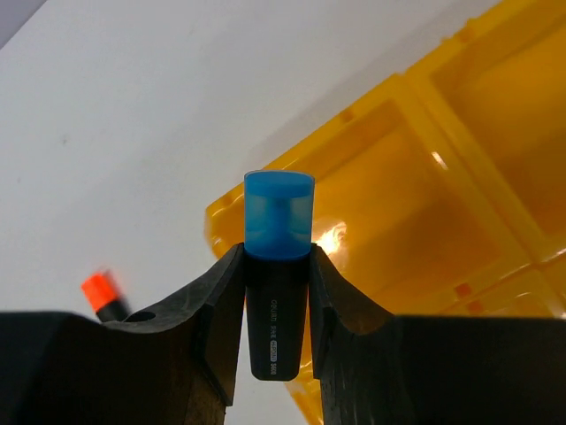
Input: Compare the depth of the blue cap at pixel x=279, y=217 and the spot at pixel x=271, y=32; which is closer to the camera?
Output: Going with the blue cap at pixel x=279, y=217.
